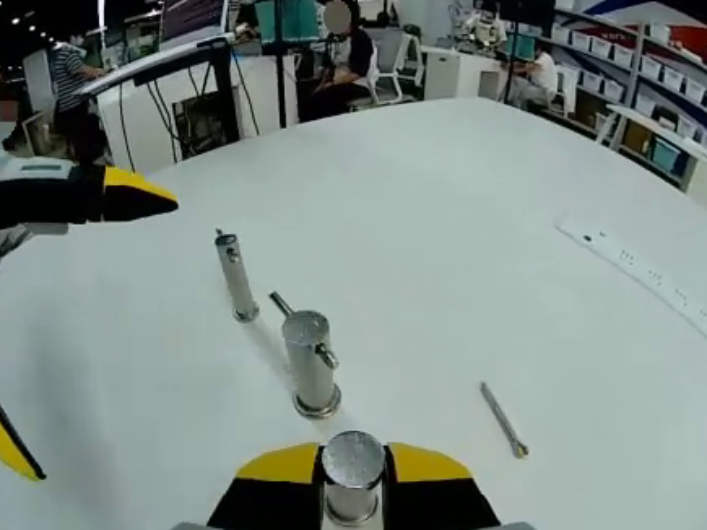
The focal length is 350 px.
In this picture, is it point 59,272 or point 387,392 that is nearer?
point 387,392

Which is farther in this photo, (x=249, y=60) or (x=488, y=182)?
(x=249, y=60)

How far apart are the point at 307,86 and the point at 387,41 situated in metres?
0.857

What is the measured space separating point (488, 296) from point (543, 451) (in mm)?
124

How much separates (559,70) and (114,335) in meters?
4.603

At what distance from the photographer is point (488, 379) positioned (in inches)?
7.50

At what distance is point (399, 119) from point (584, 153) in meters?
0.407

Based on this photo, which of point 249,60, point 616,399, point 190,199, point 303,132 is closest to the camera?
point 616,399

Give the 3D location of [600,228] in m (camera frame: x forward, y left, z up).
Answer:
(0.345, -0.306, 0.052)

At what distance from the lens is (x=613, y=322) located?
8.89 inches

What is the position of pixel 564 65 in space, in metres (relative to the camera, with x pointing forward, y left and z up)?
(3.542, -2.971, 2.847)

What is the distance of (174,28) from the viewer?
0.527m

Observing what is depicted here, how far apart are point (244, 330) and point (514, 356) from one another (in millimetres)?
179

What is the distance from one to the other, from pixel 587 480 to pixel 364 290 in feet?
0.655

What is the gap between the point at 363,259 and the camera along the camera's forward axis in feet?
0.907

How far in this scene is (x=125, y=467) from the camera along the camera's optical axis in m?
0.134

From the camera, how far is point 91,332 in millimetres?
205

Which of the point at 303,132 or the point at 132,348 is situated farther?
the point at 303,132

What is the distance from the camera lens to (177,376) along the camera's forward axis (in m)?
0.185

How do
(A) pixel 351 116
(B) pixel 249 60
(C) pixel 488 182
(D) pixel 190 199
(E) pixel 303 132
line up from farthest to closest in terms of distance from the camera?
(B) pixel 249 60, (A) pixel 351 116, (E) pixel 303 132, (C) pixel 488 182, (D) pixel 190 199

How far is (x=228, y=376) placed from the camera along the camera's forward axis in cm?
18.8

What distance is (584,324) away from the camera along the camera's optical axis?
0.739ft

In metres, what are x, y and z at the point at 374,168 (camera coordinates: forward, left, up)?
(0.419, -0.027, 0.121)
